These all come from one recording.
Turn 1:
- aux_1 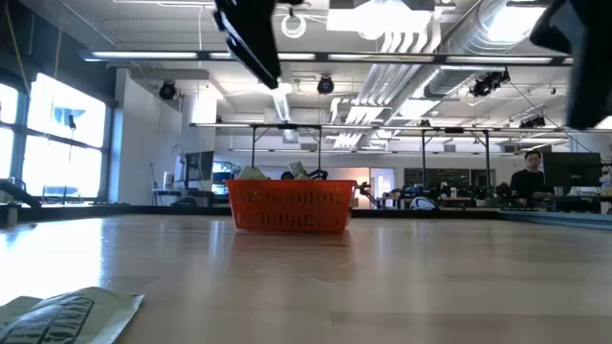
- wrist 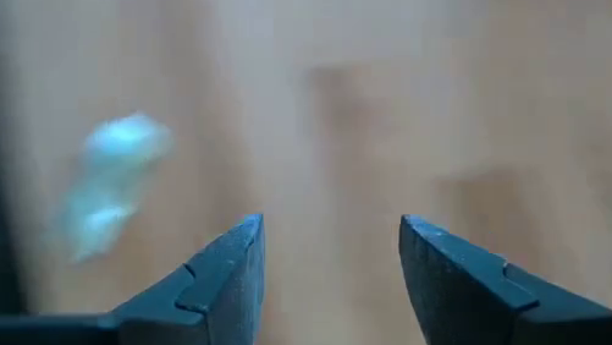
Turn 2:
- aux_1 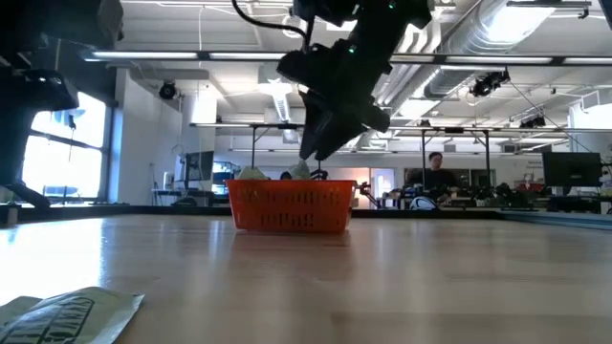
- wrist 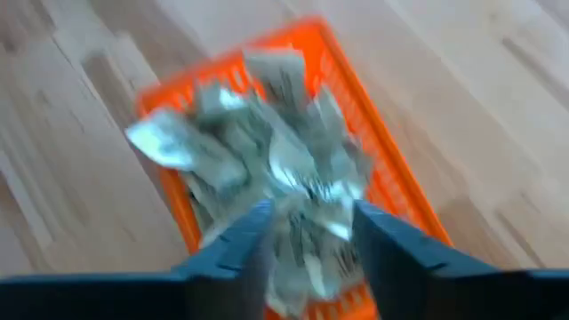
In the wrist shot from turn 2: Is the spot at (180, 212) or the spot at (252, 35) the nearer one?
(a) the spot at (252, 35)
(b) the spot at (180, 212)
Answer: (b)
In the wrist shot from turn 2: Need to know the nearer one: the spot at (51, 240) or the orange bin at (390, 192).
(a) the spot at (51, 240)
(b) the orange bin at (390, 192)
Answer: (b)
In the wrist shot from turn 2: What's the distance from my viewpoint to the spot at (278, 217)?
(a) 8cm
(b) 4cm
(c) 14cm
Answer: (c)
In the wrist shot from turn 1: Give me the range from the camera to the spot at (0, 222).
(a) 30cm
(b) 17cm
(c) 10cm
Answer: (b)
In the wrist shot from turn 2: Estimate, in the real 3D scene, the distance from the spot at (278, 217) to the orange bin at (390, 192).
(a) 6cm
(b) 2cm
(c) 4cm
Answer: (a)
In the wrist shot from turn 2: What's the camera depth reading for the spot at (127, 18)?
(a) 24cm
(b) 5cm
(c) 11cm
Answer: (a)
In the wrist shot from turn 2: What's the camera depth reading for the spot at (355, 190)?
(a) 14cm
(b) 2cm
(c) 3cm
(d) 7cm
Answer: (a)
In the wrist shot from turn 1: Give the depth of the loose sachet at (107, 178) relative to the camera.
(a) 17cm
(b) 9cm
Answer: (a)
